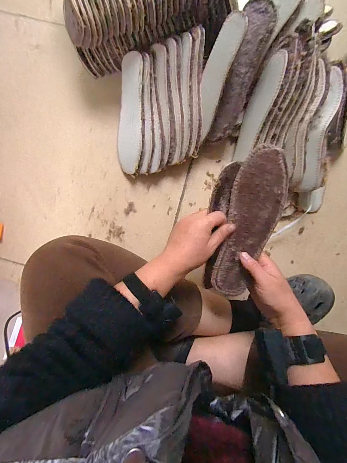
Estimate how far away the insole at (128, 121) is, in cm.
50.9
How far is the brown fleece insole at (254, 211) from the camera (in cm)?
36.8
